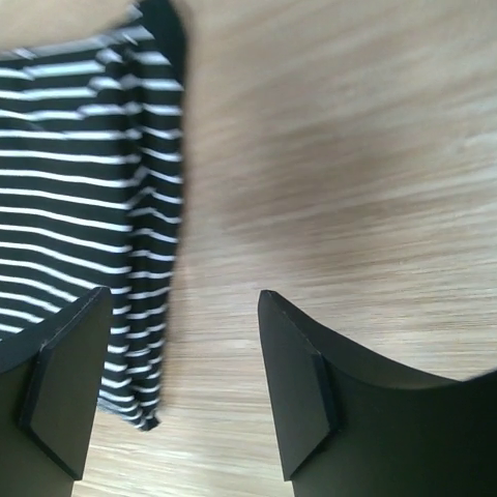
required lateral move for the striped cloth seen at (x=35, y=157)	Left.
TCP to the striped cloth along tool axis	80mm.
